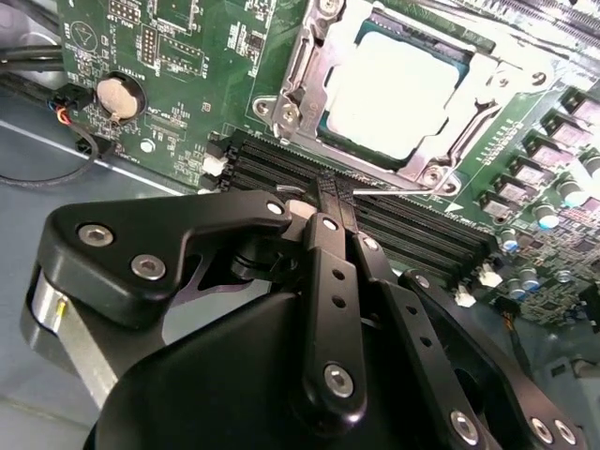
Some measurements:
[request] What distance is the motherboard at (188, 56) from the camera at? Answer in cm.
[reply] 15.9 cm
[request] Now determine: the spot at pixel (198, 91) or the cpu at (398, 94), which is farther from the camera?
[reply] The spot at pixel (198, 91)
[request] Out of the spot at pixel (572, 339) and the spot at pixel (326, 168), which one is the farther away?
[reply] The spot at pixel (572, 339)
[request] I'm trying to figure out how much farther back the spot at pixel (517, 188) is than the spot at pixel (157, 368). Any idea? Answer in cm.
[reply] 10.3 cm
